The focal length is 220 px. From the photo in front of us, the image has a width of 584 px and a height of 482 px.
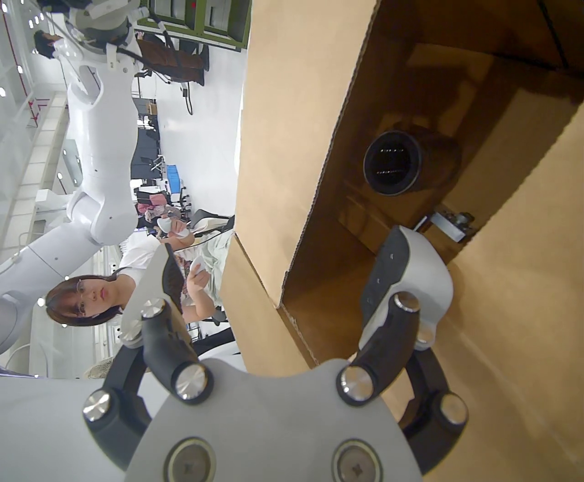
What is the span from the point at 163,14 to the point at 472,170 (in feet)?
6.022

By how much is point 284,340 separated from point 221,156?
97.19 inches

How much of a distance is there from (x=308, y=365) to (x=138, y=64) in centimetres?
40.2

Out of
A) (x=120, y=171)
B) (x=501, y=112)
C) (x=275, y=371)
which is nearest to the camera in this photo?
(x=501, y=112)

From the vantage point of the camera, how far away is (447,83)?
17.8 centimetres

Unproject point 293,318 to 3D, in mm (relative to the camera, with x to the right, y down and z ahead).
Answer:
(9, 79, 200)

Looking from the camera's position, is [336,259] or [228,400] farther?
[336,259]

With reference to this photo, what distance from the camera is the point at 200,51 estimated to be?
83.18 inches

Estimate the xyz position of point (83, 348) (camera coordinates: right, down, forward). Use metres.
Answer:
(-3.353, 1.946, 3.452)

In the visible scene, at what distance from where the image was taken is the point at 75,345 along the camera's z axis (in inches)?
134.58

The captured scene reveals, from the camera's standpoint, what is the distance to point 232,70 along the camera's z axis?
1849 millimetres

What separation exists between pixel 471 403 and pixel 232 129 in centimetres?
230.4

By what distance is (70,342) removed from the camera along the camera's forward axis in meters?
3.390

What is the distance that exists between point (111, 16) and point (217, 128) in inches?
93.80

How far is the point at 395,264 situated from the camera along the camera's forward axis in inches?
3.48

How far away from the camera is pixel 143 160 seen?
4.758 m

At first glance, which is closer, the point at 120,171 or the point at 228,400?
the point at 228,400

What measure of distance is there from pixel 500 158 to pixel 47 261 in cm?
62.6

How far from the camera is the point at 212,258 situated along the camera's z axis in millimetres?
984

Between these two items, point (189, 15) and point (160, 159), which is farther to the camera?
point (160, 159)

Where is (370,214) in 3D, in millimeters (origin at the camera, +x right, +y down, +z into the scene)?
(111, -23, 276)

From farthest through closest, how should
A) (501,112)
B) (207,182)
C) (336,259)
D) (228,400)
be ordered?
(207,182) > (336,259) > (501,112) > (228,400)

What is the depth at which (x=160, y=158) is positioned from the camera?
189.07 inches
